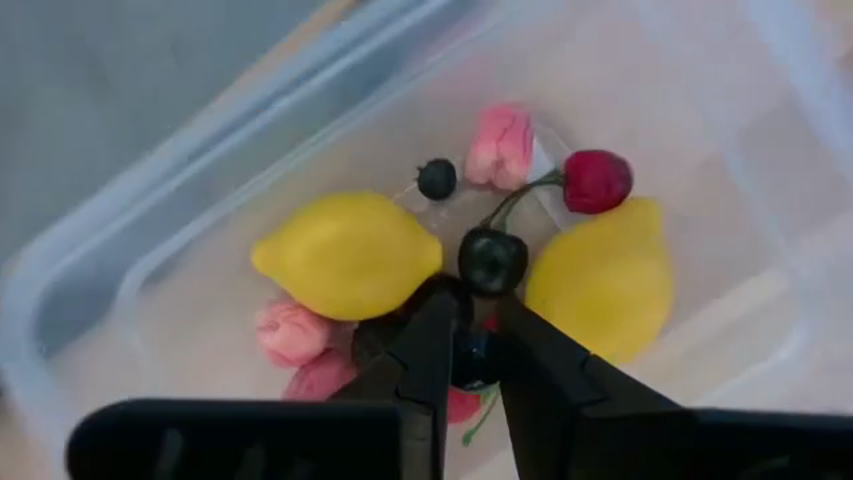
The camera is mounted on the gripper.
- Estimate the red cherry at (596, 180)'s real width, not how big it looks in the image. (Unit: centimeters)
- Somewhere near 2.3 centimeters.
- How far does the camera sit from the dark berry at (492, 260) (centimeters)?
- 15.3 centimeters, roughly.
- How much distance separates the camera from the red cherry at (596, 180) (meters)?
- It's 0.148 meters away.
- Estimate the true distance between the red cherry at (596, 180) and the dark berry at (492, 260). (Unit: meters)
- About 0.045 meters, straight-line.
